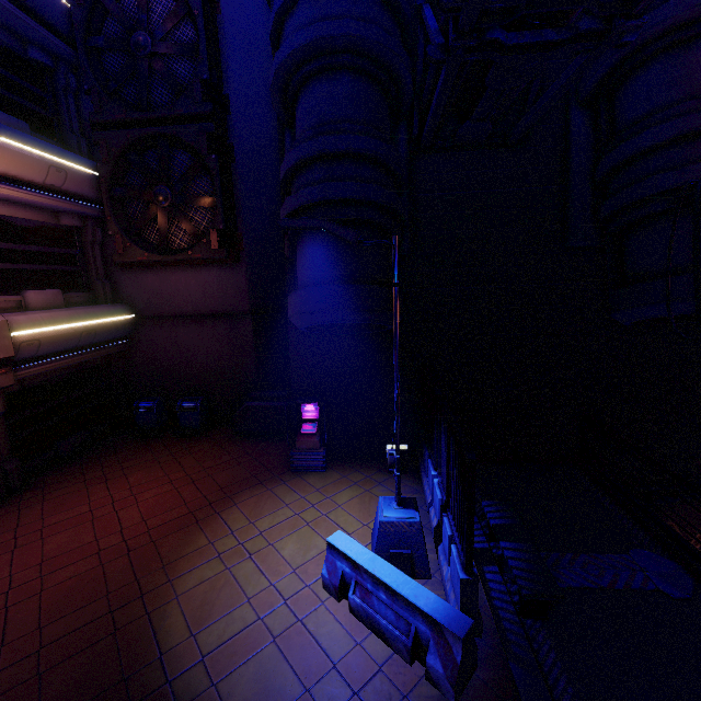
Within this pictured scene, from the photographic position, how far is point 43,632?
5.43 metres

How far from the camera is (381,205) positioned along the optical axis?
7133 mm

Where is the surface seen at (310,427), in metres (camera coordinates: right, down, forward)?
(-1.13, 2.18, 9.91)

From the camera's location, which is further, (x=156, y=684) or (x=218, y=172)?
(x=218, y=172)

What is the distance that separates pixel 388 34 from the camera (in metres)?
7.12

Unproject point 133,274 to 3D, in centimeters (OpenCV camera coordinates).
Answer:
(-790, -277, 1274)

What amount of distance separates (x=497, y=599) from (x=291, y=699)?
3.35m

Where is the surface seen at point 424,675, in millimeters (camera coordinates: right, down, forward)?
(978, 4296, 4637)

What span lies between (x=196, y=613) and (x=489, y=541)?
215 inches

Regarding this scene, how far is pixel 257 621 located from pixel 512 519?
4797 mm

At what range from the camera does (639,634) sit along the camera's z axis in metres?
5.14

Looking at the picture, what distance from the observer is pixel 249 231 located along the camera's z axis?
1230 cm

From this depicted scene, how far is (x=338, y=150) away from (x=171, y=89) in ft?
25.5

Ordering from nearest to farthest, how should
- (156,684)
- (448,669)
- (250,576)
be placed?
(448,669), (156,684), (250,576)

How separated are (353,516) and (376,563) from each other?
8.15 ft

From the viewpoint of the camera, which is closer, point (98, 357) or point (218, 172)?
point (218, 172)

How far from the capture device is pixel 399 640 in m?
4.81

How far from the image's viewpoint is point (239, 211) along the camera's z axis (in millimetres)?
12008

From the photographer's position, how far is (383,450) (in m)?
10.4

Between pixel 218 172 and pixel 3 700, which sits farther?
pixel 218 172

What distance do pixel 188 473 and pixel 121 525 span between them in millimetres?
2156

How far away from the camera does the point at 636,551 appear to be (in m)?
6.62

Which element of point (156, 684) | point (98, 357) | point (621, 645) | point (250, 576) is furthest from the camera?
point (98, 357)
